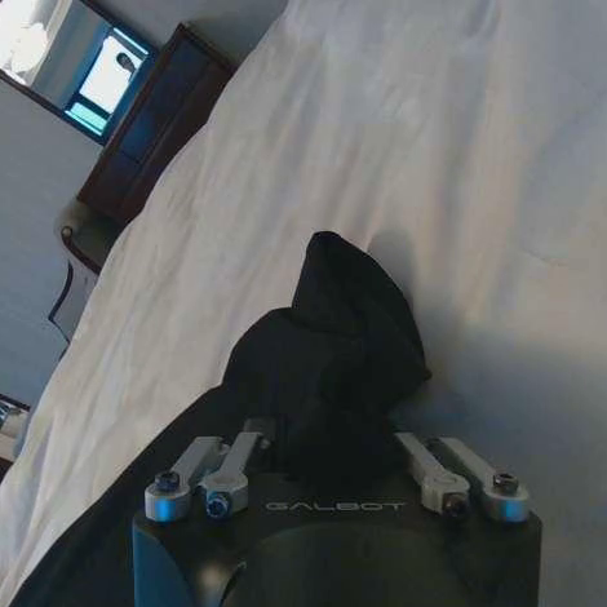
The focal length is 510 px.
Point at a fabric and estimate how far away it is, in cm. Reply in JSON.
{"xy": [513, 151], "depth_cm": 21.2}
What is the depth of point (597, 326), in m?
0.151
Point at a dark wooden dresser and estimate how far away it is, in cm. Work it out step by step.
Pixel: (189, 76)
Edges: (106, 216), (208, 44)
Size in pixels = √((208 − 106)² + (216 − 44)²) = 200 px
Real size ≈ 114.1 cm
Distance from the camera = focal length × real size / size in pixels = 510 × 114.1 / 200 = 291.0 cm
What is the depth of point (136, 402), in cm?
46.6
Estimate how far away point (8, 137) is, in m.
3.203
